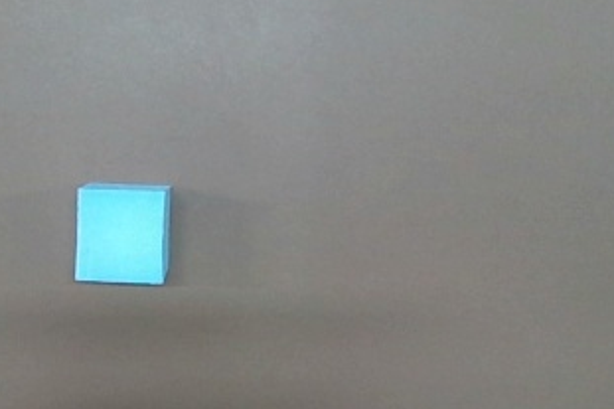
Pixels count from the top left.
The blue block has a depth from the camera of 506 mm.
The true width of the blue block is 60 mm.
